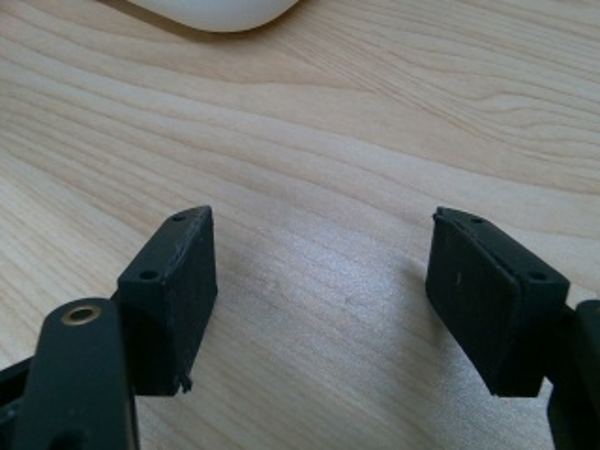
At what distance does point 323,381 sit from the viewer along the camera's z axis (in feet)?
0.31

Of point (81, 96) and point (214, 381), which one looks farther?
point (81, 96)

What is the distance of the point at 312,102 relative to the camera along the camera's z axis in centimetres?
13.9

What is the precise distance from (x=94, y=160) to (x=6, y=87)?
0.05m

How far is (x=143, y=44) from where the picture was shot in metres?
0.15

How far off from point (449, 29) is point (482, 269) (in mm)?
125

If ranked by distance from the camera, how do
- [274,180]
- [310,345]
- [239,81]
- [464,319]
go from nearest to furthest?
[464,319] < [310,345] < [274,180] < [239,81]

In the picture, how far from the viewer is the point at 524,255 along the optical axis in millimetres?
68

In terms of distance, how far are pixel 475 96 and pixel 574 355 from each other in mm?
110

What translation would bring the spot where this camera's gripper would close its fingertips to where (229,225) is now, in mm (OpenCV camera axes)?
(-26, -6, 3)

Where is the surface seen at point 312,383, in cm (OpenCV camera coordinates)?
(0.3, 3.7, 9.5)

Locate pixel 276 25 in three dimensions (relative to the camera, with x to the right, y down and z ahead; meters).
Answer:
(-0.009, -0.078, 0.159)

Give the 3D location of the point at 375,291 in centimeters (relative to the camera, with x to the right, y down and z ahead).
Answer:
(2.0, 1.7, 10.7)

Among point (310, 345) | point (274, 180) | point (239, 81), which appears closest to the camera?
point (310, 345)

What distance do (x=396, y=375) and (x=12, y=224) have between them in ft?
0.37

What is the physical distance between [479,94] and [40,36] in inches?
6.52

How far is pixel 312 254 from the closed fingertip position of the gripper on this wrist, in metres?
0.003

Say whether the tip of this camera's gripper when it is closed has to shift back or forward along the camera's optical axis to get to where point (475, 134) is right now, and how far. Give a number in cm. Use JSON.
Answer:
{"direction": "forward", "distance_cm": 2.1}

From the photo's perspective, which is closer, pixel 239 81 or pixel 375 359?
pixel 375 359

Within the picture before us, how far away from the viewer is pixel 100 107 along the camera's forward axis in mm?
136

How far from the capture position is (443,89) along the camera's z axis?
0.14 meters

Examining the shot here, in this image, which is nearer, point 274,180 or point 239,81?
point 274,180

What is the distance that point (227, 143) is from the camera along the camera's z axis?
130mm

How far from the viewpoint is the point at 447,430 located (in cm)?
9.1

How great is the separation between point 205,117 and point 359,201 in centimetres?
5.9

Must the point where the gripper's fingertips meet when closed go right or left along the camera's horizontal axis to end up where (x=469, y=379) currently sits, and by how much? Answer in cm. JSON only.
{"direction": "right", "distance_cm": 3.4}

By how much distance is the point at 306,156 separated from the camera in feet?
0.42
